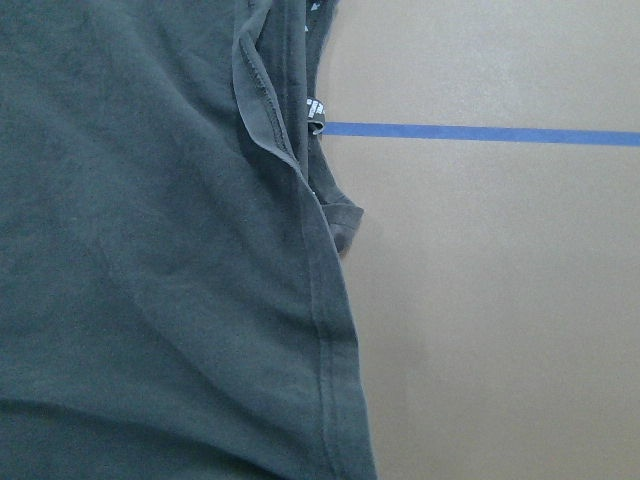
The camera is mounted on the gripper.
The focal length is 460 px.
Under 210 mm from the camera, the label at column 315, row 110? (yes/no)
No.
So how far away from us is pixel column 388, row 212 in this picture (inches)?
Around 11.6 in.
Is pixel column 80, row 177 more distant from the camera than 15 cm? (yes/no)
Yes.
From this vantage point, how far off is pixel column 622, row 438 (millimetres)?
Around 244 mm.
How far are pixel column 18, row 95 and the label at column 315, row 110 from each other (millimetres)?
That's roughly 210 mm.
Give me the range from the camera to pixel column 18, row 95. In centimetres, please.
Its depth is about 32.5 cm.
